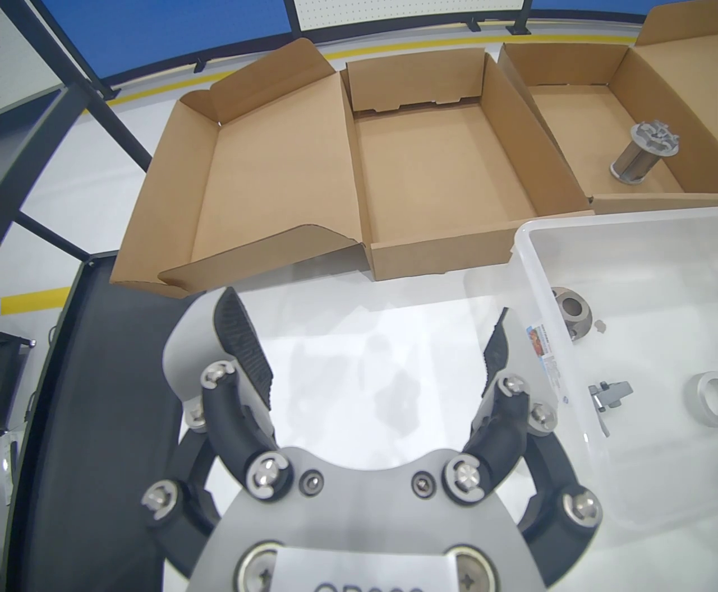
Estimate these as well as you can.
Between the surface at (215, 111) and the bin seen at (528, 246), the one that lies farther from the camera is the surface at (215, 111).
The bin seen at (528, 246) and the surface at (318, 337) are 8 inches apart.
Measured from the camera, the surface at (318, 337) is 11 inches away.
